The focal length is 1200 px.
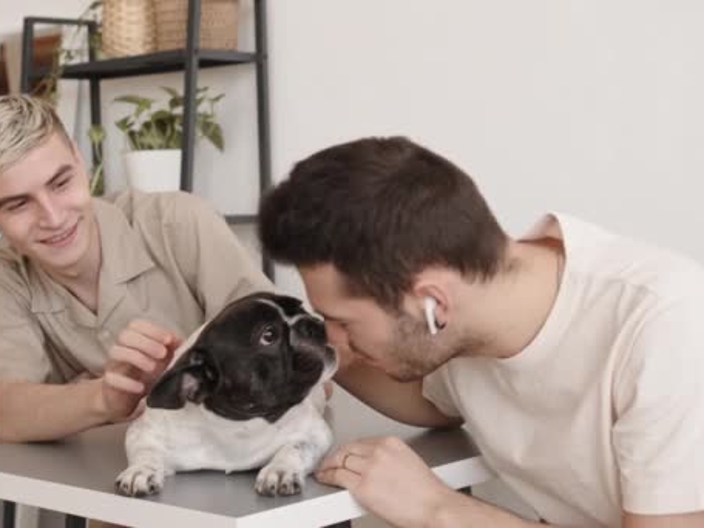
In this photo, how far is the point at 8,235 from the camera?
73.8 inches

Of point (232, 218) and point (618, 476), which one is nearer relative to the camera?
point (618, 476)

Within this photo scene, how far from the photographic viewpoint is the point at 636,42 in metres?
2.13

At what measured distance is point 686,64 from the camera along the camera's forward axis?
6.82 feet

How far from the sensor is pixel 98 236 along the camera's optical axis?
6.46 ft

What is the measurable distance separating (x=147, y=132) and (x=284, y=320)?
4.95ft

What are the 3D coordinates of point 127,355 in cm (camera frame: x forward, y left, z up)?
(153, 29, -12)

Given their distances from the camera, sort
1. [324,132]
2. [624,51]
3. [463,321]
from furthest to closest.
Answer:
1. [324,132]
2. [624,51]
3. [463,321]

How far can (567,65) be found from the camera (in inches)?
87.7

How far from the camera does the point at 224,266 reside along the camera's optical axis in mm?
1928

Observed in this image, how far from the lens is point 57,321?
1958 millimetres

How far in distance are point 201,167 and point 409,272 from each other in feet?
5.63

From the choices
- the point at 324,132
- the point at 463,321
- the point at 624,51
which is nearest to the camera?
the point at 463,321

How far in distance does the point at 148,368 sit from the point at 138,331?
0.05 metres

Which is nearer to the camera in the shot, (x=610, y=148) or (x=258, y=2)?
(x=610, y=148)

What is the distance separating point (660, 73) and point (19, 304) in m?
1.16

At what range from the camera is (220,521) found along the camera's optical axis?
128 cm

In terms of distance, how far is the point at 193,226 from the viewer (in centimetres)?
197

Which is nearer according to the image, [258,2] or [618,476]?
[618,476]

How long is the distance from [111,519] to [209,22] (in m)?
1.59

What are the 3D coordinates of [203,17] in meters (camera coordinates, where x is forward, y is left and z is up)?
(2.74, 0.34, 0.56)

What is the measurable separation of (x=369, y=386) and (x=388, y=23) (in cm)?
100

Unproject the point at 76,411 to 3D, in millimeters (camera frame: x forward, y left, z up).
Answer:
(1650, 381, -204)
